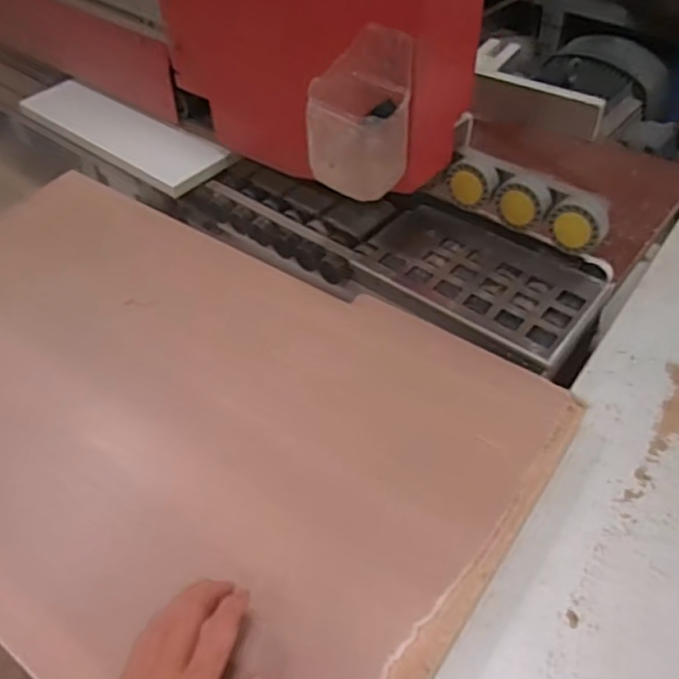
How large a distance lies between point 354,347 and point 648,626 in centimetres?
36.3

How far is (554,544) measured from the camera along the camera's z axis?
0.568 metres

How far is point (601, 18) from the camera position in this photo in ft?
6.931

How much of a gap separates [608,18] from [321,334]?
6.340 ft

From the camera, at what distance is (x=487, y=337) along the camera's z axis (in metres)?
0.673

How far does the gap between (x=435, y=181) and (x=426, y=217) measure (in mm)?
53

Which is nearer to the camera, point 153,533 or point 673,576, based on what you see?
point 673,576

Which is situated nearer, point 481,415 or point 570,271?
point 481,415

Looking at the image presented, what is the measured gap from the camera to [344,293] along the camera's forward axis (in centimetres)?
73.5

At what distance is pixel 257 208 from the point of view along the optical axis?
0.808 meters

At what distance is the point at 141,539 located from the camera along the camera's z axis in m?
0.624

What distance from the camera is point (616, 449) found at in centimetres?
62.8

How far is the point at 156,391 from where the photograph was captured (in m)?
0.703

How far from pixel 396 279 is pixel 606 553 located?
1.136ft

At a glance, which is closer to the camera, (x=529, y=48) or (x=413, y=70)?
(x=413, y=70)

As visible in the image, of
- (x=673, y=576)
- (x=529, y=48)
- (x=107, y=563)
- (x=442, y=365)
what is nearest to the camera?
(x=673, y=576)

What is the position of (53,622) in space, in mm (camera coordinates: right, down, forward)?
(-243, 241, 559)

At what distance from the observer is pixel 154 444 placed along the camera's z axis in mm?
673

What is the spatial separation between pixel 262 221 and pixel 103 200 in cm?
18.7

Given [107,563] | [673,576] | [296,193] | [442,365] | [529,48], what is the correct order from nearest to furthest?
[673,576] < [107,563] < [442,365] < [296,193] < [529,48]

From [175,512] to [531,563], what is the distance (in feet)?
1.093

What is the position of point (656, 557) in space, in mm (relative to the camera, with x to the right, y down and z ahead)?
(270, 186, 559)

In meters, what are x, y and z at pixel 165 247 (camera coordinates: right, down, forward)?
(-0.204, -0.108, 0.766)
